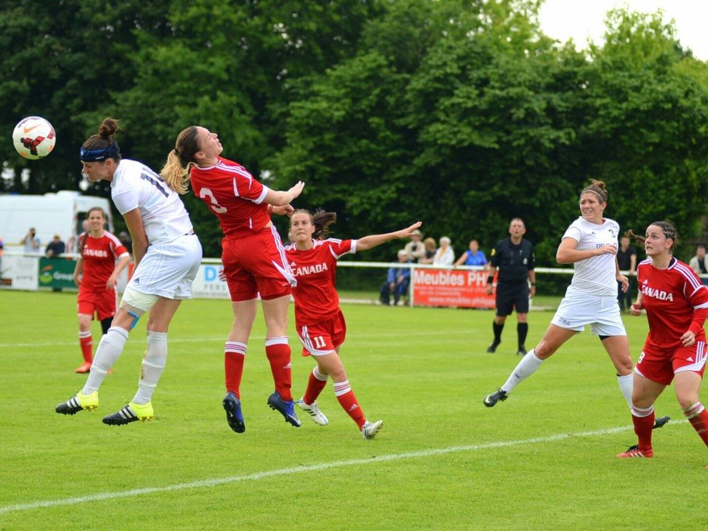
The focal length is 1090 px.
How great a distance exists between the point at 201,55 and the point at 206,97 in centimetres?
316

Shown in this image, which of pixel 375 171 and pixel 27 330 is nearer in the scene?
pixel 27 330

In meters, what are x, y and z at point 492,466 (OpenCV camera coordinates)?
(0.99, 1.43, 7.76)

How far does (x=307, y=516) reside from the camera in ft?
20.3

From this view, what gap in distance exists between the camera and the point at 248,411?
10537 millimetres

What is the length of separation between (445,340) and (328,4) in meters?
30.7

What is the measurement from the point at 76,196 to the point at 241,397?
31254mm

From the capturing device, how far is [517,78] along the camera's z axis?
40.7 meters

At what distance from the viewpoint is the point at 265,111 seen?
161 feet

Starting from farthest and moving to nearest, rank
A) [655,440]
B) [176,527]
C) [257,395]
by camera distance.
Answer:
[257,395] > [655,440] > [176,527]

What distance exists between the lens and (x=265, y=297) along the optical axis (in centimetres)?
865

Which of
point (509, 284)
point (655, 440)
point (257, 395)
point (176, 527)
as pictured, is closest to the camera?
point (176, 527)

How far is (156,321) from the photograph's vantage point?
28.0 ft

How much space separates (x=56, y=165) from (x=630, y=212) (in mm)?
26228

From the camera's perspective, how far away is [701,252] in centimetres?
2953

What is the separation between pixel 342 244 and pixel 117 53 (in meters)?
42.4

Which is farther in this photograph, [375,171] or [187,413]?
[375,171]

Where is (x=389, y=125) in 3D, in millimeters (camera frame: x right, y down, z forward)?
(1454, -5706, 44298)

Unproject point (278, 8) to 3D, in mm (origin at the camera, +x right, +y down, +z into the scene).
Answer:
(-3262, -11101, 46877)

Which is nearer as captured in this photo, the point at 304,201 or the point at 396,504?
the point at 396,504

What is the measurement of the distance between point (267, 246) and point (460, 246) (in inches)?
1363

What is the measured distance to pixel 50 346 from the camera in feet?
55.7

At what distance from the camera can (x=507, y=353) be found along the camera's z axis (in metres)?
17.4
